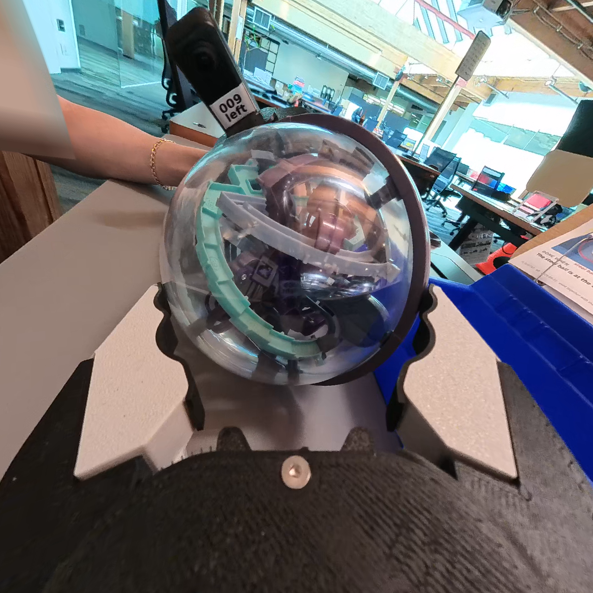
[INFO] camera range to pixel (240, 33) (mm): 4967
[INFO] camera range to pixel (245, 104) (mm): 254
[INFO] camera range to pixel (292, 488) (mm): 48
[INFO] camera range to pixel (556, 336) (mm): 269
[INFO] camera range to pixel (413, 169) (mm): 3306
